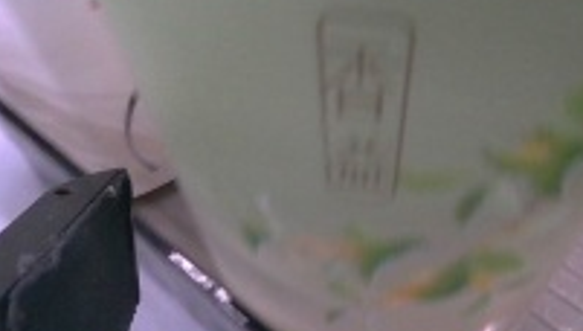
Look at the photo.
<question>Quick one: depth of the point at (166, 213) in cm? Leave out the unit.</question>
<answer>21.7</answer>
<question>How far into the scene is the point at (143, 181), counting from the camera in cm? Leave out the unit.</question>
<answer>21.5</answer>
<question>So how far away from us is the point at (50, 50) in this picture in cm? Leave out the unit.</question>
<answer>16.2</answer>
